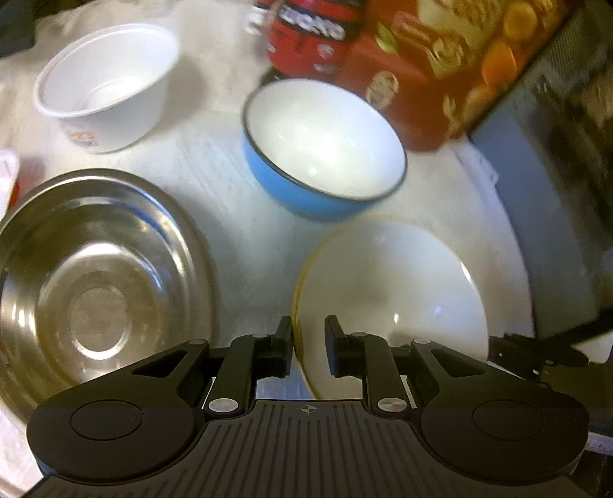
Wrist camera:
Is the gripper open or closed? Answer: The gripper is open, with its two fingers spread apart.
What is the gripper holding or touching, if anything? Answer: Possibly the white bowl between its fingers
What distance separates the yellow-rimmed bowl seen at (391, 291) from the camera? Answer: It's about 19.8 centimetres away.
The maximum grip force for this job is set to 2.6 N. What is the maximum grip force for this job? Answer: The maximum grip force is 2.6 N.
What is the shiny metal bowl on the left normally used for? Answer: Holding or mixing food
